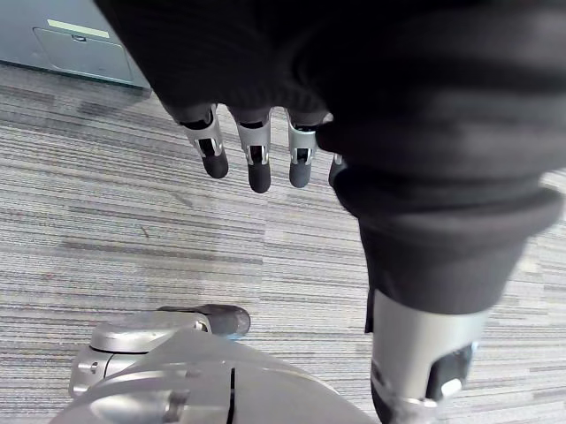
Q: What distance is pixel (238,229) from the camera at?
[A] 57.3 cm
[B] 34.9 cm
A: [A]
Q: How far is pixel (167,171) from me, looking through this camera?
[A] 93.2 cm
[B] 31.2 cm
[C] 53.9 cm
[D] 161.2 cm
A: [C]
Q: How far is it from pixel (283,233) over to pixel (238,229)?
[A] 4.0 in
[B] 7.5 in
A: [A]
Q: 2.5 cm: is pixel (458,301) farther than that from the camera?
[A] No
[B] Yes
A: [B]
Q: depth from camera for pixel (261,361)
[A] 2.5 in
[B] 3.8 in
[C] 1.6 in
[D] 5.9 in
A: [D]
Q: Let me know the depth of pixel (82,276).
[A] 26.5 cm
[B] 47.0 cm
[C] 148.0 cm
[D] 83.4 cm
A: [B]
